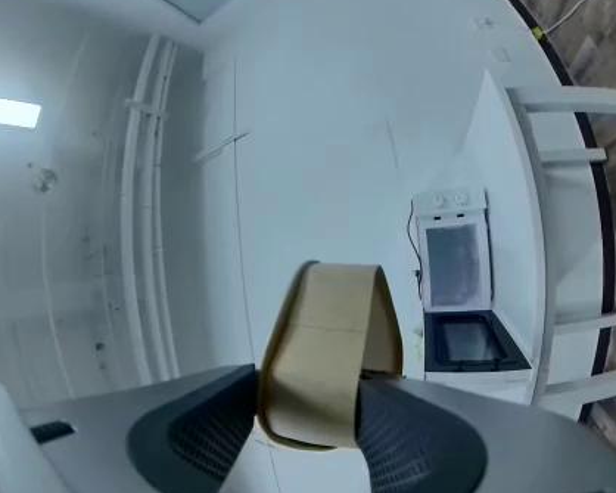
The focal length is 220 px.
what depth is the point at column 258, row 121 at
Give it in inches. 64.8
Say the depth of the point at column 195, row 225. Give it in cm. 207.1
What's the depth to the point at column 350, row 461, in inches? 49.8
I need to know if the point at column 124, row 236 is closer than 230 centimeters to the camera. yep
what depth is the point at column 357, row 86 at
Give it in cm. 124.7
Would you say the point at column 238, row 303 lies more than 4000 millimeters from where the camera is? nope
